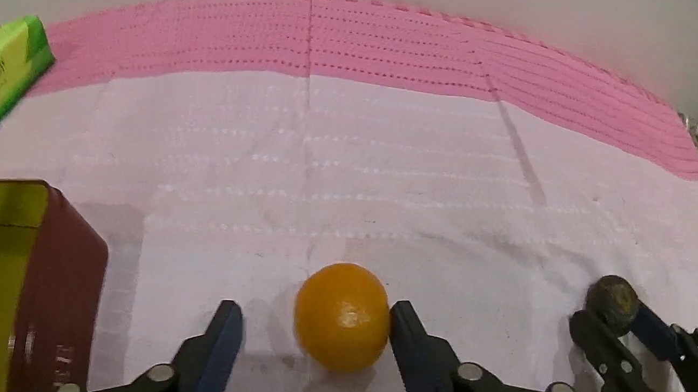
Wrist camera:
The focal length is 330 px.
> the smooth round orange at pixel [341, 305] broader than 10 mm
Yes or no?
yes
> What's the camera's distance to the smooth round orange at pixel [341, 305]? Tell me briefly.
About 108 mm.
